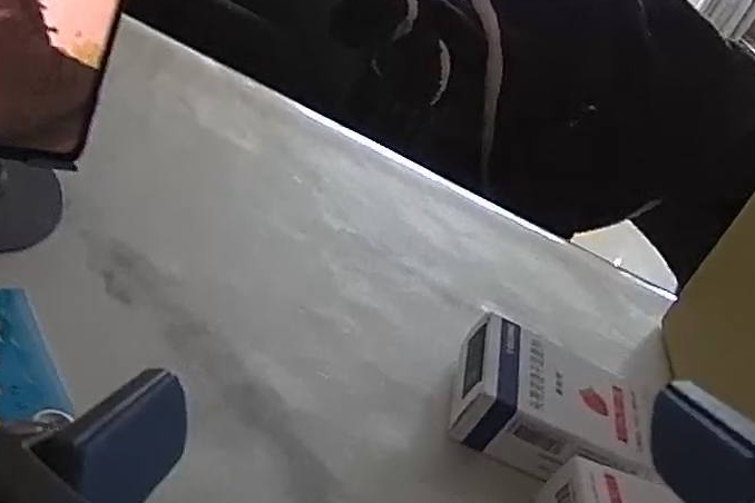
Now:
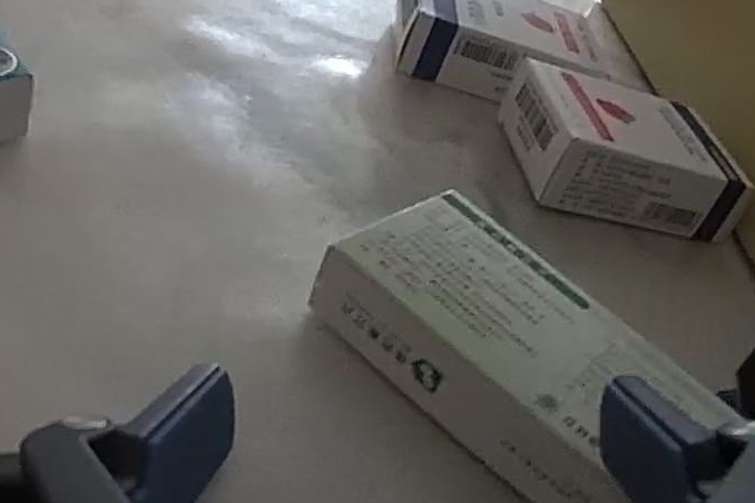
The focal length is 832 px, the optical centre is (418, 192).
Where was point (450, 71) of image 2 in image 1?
[499, 445]
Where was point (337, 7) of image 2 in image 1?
[403, 342]
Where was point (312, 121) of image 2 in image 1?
[356, 501]
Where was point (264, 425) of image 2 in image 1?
out of view
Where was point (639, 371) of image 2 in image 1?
out of view
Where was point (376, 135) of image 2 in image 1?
out of view
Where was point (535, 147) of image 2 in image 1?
out of view
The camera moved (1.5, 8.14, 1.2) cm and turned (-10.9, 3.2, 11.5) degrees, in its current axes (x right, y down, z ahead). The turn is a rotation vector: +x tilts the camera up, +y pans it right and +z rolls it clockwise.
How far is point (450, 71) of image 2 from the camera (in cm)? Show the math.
In image 1: (499, 445)
Lens distortion: too large to triangulate
Estimated depth: about 32.9 cm
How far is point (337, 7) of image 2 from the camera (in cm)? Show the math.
In image 1: (403, 342)
Lens distortion: small
Without the rotation = (403, 342) rotated by (10.9, -3.2, -11.5) degrees = (371, 188)
Parallax in y = 188 - 7 = 181 px
Pixels from centre = 188 - 192 = -4 px
Depth = (focal length * move down - pixels from centre * move ahead) / parallax = (832 * 8.14 - (-4) * 1.2) / 181 = (6772.48 - (-4.8)) / 181 = 6777.28 / 181 = 37.4 cm
